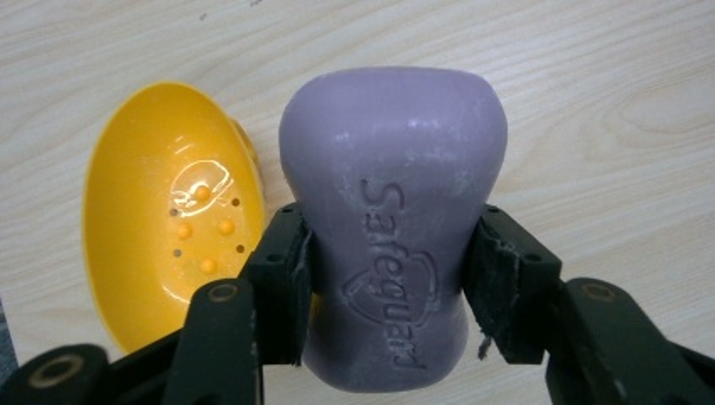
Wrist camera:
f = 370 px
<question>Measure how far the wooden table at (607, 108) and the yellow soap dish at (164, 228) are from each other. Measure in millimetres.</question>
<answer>261</answer>
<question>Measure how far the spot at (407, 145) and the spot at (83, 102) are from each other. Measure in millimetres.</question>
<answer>231</answer>
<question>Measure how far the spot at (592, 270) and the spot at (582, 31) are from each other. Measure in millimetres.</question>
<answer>145</answer>
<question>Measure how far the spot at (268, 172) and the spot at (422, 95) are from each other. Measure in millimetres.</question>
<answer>155</answer>
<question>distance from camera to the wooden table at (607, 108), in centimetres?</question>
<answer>21.9</answer>
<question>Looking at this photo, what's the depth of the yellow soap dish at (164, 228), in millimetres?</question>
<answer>185</answer>
